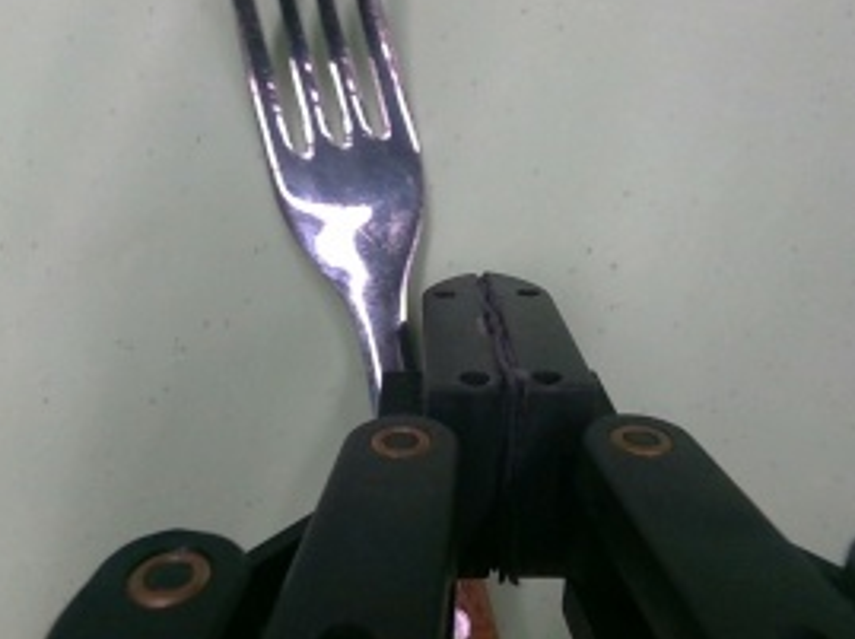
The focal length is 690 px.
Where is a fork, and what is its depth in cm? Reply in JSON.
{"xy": [344, 163], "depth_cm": 11.4}
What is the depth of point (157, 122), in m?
0.114
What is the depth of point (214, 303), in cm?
11.4
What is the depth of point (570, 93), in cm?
11.6
